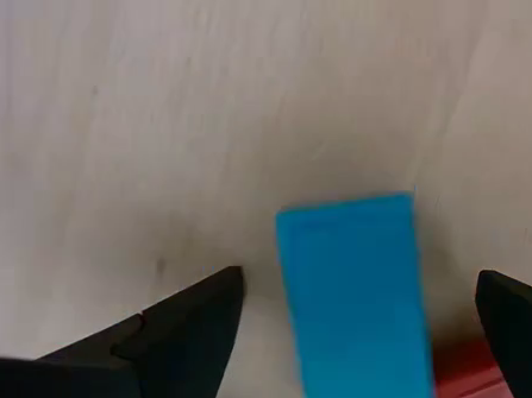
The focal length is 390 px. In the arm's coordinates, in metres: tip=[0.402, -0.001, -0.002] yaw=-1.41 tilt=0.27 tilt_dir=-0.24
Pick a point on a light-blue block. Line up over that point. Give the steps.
Light-blue block: pixel (354, 310)
Where the gripper would land: (357, 284)
Gap right in the picture ≈ -0.004 m
Gap up in the picture ≈ -0.003 m
Picture right, in the arm's axes = (cos(yaw), sin(yaw)) = (cos(-1.41), sin(-1.41)) = (0.160, -0.987)
Picture up, in the arm's axes = (-sin(yaw), cos(yaw)) = (0.987, 0.160)
Move = gap right * picture right + gap up * picture up = -0.004 * (0.160, -0.987) + (-0.003) * (0.987, 0.160) = (-0.004, 0.003) m
New position = tip + move = (0.402, -0.001) + (-0.004, 0.003) = (0.398, 0.002) m
Distance to move = sqrt((-0.004)^2 + 0.003^2) = 0.005 m
Lined up before the move (within 0.02 m)? 0.005 < 0.02, so yes
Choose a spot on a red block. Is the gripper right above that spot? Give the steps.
Red block: pixel (475, 379)
Where the gripper would land: (357, 284)
Gap right in the picture ≈ 0.032 m
Gap up in the picture ≈ -0.026 m
Picture right, in the arm's axes = (cos(yaw), sin(yaw)) = (cos(-1.41), sin(-1.41)) = (0.160, -0.987)
Picture up, in the arm's axes = (-sin(yaw), cos(yaw)) = (0.987, 0.160)
Move = gap right * picture right + gap up * picture up = 0.032 * (0.160, -0.987) + (-0.026) * (0.987, 0.160) = (-0.021, -0.036) m
New position = tip + move = (0.402, -0.001) + (-0.021, -0.036) = (0.381, -0.037) m
Distance to move = sqrt((-0.021)^2 + (-0.036)^2) = 0.042 m
Lined up (within 0.02 m)? 0.042 >= 0.02, so no
